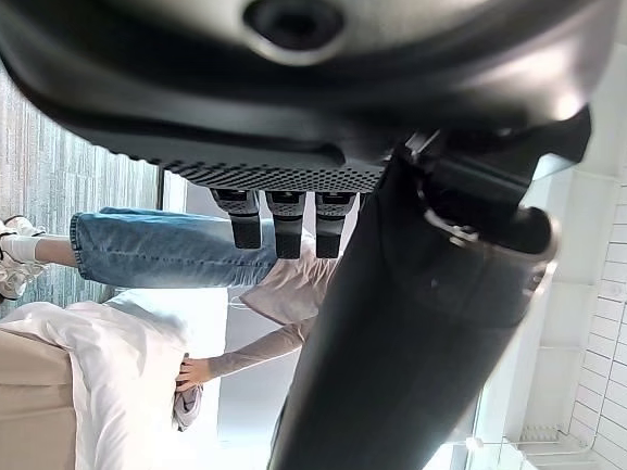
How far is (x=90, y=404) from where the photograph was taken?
2.636 feet

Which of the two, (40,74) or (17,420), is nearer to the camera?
(40,74)

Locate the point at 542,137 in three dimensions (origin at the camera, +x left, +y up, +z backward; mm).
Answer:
(-40, 17, -58)

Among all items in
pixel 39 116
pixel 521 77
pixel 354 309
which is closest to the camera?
pixel 521 77

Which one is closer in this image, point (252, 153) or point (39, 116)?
point (252, 153)

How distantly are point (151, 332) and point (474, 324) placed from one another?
96.8cm

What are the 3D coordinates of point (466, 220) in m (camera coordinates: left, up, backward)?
(-0.029, 0.003, -0.063)

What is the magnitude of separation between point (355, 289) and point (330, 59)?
4.4 cm

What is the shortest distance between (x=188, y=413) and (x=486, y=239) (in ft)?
3.752

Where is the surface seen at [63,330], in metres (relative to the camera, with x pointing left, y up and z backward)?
(0.606, -0.233, -0.793)

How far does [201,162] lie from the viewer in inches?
2.85

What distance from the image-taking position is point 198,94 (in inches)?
2.04

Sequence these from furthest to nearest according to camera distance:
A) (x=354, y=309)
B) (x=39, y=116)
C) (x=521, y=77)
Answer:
(x=39, y=116)
(x=354, y=309)
(x=521, y=77)

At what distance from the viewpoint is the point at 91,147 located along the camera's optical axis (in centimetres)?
168.4

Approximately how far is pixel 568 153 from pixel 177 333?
104.3 centimetres

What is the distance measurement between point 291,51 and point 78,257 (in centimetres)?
99.8

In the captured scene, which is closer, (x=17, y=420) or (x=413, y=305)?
(x=413, y=305)

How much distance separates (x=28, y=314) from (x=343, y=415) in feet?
3.276

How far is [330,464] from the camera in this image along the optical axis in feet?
0.265

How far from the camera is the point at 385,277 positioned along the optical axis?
67mm

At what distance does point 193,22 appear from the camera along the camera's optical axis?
0.045m

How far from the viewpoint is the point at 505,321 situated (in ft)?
0.209

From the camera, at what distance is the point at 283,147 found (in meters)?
0.064
